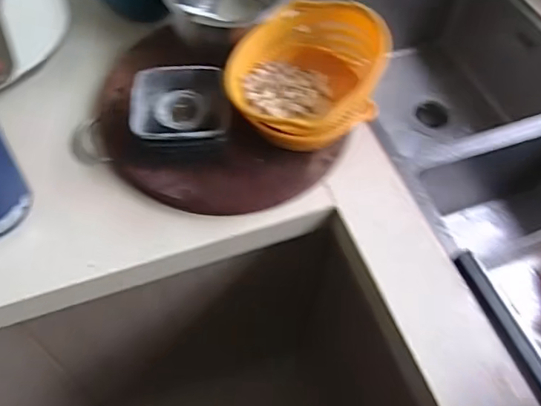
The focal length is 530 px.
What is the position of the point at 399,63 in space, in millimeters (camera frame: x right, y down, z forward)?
(275, -300, 1114)

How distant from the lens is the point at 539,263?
0.737 meters

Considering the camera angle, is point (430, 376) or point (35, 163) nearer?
point (430, 376)

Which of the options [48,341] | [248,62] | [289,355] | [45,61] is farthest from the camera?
[289,355]

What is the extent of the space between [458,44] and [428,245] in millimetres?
624

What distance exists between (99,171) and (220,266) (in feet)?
0.737

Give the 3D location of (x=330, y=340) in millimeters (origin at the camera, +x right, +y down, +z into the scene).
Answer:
(137, 310, 1292)

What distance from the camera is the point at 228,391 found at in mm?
1349

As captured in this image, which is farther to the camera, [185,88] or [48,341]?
[48,341]

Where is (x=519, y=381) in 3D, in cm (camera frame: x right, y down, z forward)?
(25.7, 18.1, 59.1)

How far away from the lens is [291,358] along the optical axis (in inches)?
52.11

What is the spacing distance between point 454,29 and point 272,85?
0.623 meters

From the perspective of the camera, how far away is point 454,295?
0.638 metres

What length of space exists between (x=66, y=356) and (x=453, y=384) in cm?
61.9

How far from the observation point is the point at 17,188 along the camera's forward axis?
24.55 inches

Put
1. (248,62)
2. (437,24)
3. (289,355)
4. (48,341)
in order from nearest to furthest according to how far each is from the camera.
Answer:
(248,62), (48,341), (437,24), (289,355)

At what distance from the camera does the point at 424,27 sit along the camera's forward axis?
115.6cm

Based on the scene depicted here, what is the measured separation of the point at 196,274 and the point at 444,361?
0.364 meters

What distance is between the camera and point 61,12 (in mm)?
766

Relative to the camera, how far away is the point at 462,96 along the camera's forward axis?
1.161 metres

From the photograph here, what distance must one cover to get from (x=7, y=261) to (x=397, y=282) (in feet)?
1.521

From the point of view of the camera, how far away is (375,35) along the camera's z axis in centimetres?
58.5
